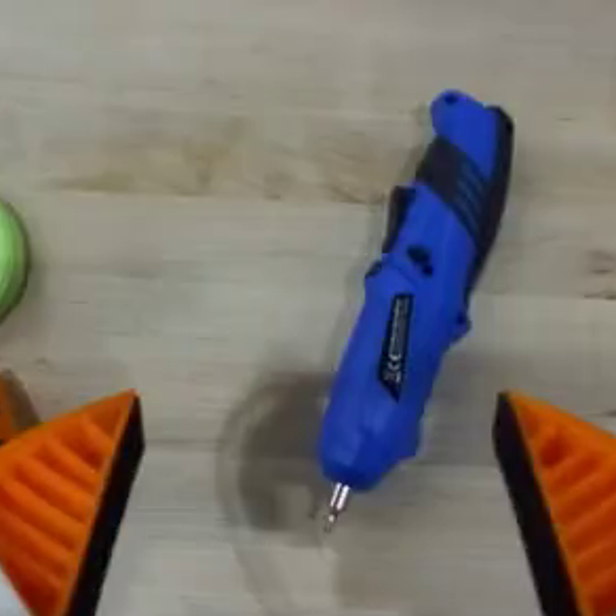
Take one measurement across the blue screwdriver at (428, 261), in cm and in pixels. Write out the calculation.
Real span ≈ 19.9 cm
Endpoints: (361, 489), (477, 101)
Span in pixels = √((477 - 361)² + (489 - 101)²) = 405 px
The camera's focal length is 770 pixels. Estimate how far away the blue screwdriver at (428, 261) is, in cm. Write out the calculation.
Distance from the camera = focal length × real span / span in pixels = 770 × 19.9 / 405 = 37.8 cm
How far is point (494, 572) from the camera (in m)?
0.399
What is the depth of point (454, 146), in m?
0.381
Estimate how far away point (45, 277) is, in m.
0.420
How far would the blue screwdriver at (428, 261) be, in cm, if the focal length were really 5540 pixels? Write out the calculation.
Distance from the camera = focal length × real span / span in pixels = 5540 × 19.9 / 405 = 272.2 cm
